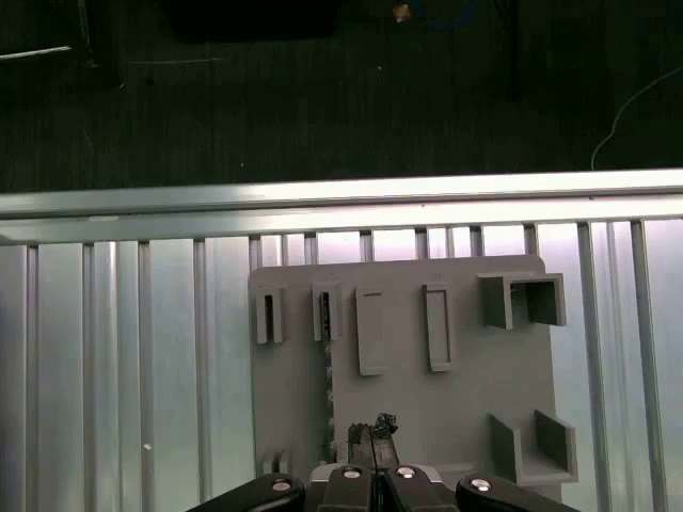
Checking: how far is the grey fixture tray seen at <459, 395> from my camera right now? approx. 28.4 centimeters
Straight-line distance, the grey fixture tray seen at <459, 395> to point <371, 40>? approx. 114.8 centimeters
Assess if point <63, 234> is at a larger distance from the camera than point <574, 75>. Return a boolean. false
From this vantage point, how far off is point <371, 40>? approx. 118.2 centimeters
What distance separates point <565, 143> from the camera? approx. 119.0 centimeters
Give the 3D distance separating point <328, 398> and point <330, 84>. approx. 106.0 centimeters
